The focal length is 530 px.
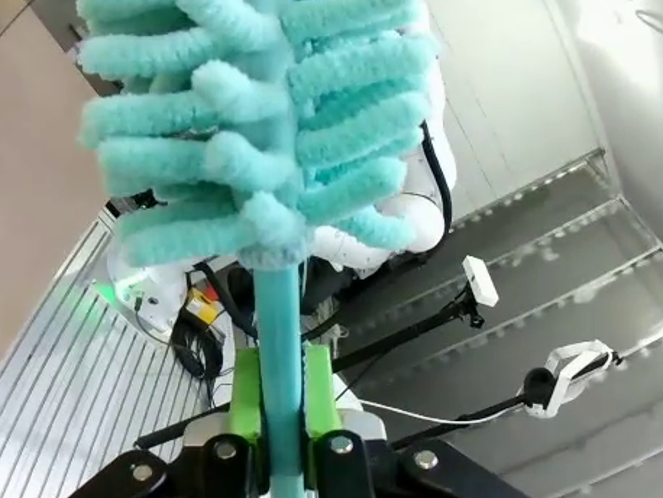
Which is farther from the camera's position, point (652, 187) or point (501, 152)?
point (501, 152)

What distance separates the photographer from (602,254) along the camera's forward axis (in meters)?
3.188

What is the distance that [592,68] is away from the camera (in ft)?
10.279

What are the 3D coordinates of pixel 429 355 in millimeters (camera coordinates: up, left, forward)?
(-710, -662, 3453)

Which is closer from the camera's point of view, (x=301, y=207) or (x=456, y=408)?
(x=301, y=207)

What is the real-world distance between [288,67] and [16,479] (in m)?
0.810

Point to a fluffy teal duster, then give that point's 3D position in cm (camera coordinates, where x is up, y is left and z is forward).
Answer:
[256,71], at (3.3, 1.3, 9.4)

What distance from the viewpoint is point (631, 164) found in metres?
3.253

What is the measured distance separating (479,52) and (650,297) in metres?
1.971

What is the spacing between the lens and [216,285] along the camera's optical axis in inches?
43.23

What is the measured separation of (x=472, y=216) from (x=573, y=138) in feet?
3.492

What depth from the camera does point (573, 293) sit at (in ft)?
10.203

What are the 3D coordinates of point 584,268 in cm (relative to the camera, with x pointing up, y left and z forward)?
(-12.5, -166.9, 320.6)

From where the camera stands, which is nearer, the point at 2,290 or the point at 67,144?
the point at 2,290

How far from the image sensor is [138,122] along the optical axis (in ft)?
0.301

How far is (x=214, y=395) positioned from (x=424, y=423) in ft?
7.072

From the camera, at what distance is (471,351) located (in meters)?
3.276

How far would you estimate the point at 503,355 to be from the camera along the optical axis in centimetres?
311.3
